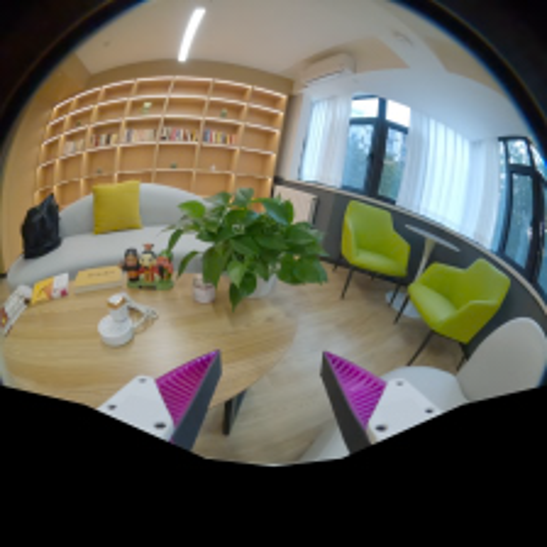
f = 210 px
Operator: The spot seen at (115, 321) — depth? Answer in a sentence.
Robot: From the viewpoint of this photo, the spot seen at (115, 321) is 40.5 centimeters away.
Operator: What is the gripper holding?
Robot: The gripper is open and isn't holding anything.
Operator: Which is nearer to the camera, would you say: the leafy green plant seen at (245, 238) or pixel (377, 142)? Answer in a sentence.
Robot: Of pixel (377, 142) and the leafy green plant seen at (245, 238), the one nearer the lens is the leafy green plant seen at (245, 238).
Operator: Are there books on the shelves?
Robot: Yes, there are books on some of the shelves.
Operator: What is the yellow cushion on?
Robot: The yellow cushion is on the light grey sofa.
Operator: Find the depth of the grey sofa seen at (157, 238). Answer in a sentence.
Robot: The camera sees the grey sofa seen at (157, 238) at a depth of 115.6 centimeters.
